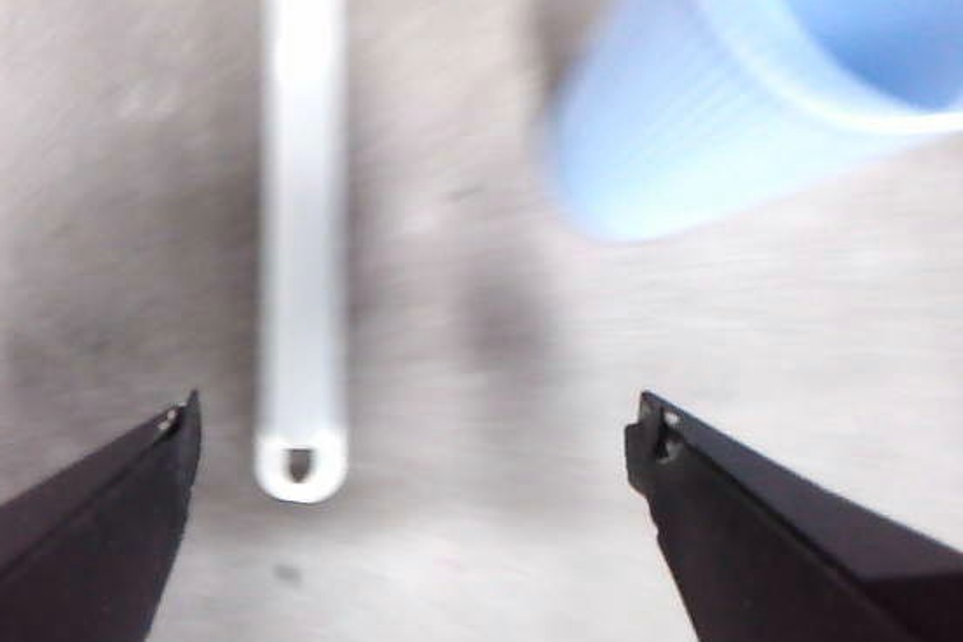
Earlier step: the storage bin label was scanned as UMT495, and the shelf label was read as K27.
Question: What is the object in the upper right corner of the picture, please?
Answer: A light blue cup

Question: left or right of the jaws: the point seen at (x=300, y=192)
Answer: Left

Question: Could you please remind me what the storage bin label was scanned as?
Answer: The storage bin label was scanned as UMT495.

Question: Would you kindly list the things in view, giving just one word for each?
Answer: Cup, utensil, gripper

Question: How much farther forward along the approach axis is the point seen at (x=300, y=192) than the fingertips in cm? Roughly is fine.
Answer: 12 centimeters

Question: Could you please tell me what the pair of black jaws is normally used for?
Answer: They are normally used for gripping and picking up objects.

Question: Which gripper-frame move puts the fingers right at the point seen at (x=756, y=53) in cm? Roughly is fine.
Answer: 6 centimeters to the right, 6 centimeters up, 5 centimeters forward

